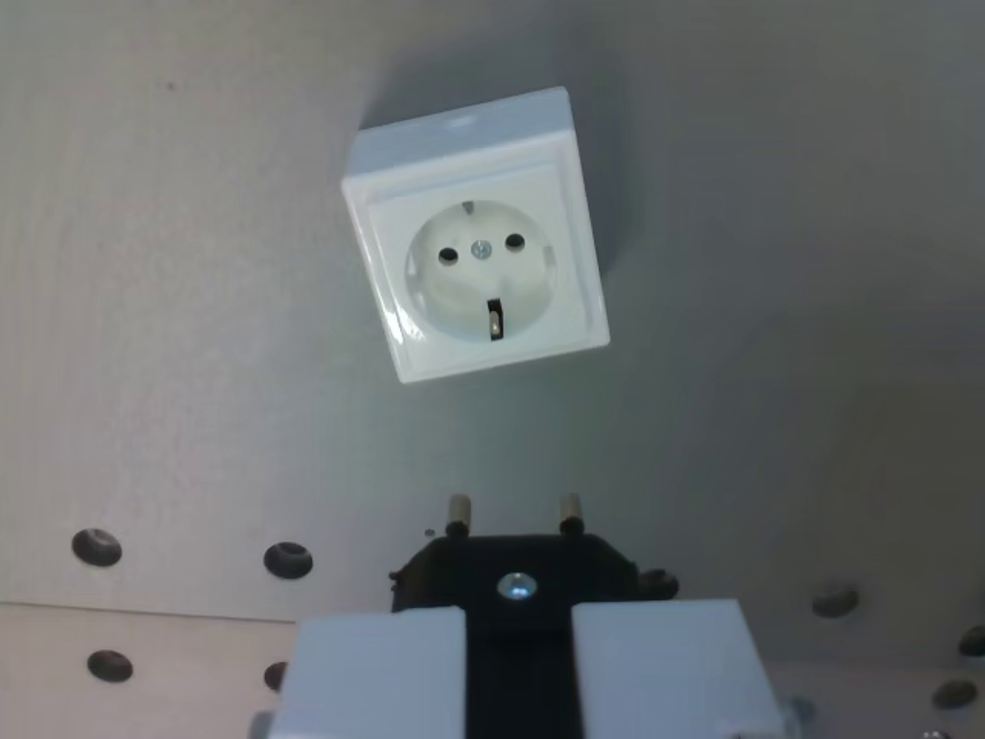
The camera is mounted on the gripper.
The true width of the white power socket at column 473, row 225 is 6cm.
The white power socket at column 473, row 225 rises 5cm from the table.
